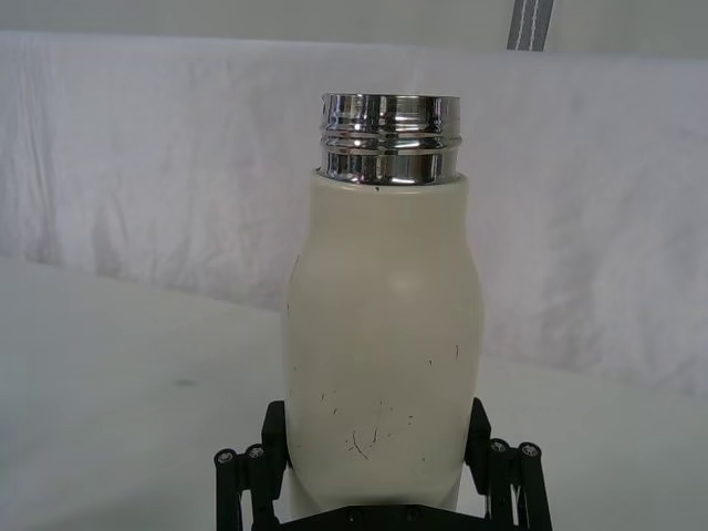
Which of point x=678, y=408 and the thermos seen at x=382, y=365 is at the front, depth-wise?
thermos seen at x=382, y=365
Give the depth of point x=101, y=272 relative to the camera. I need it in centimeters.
67.0
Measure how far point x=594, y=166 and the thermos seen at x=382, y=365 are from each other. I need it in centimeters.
42.2
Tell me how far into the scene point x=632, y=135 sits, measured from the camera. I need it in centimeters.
42.7
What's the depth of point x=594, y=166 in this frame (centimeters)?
44.3
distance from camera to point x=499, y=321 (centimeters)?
51.8
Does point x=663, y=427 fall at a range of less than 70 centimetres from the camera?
Yes.
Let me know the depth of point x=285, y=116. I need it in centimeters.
51.6
